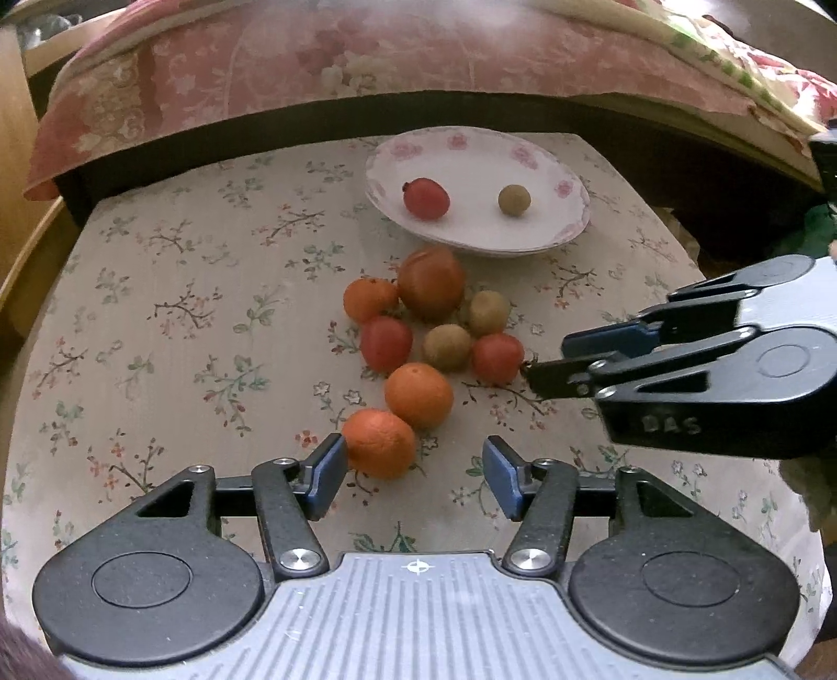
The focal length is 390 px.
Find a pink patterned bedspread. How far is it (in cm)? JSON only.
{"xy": [172, 67], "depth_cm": 24.9}
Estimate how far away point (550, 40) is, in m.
0.310
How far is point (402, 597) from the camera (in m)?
0.053
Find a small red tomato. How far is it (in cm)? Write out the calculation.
Location: (425, 199)
Endpoints: (405, 206), (446, 192)
Span in pixels = sqrt((446 - 405)^2 + (206 - 192)^2) = 43 px
Physical span: about 3.2 cm
Depth = focal length * physical span / span in pixels = 390 * 3.2 / 43 = 29.0 cm
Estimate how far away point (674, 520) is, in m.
0.063
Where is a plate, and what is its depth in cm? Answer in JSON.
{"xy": [472, 161], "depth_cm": 33.5}
